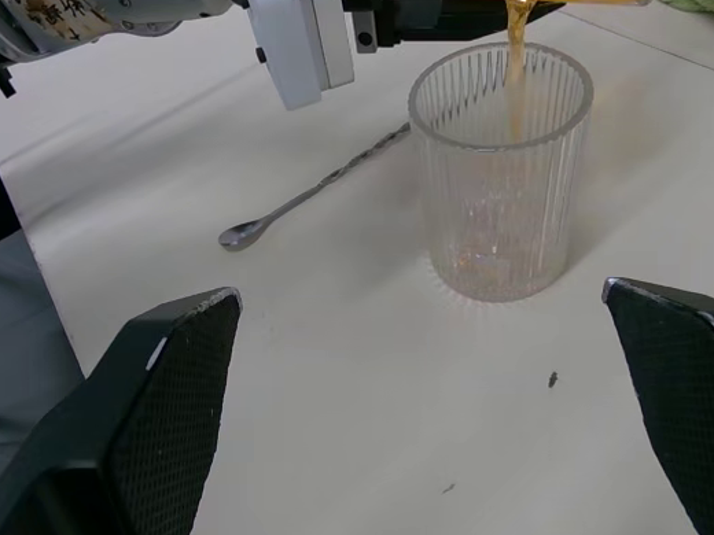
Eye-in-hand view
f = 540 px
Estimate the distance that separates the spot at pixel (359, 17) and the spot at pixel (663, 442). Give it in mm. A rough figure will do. They're about 205 millimetres apart.
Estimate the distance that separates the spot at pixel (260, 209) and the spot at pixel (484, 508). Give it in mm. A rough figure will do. They're about 203 millimetres apart.
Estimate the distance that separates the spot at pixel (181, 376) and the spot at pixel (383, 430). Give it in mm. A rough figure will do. They're about 164 millimetres apart.
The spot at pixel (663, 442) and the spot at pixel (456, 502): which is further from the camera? That would be the spot at pixel (456, 502).
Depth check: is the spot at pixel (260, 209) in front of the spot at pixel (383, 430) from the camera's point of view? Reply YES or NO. NO
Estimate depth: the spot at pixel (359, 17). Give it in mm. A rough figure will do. Somewhere near 230 millimetres.
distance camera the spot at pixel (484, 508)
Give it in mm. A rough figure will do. Around 201 millimetres.
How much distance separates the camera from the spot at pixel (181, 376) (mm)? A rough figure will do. 76 millimetres or so.
